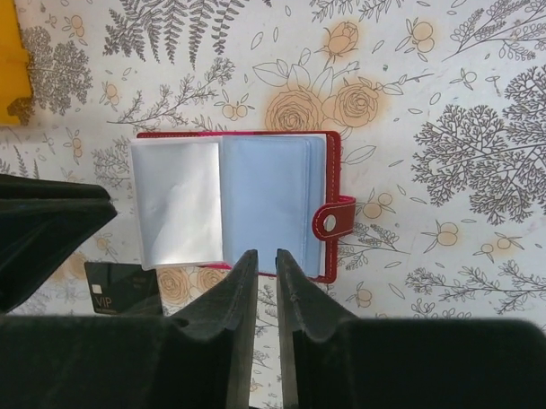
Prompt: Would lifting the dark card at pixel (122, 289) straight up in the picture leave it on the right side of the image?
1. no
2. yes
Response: 1

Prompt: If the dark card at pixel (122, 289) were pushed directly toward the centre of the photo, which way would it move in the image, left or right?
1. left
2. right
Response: 2

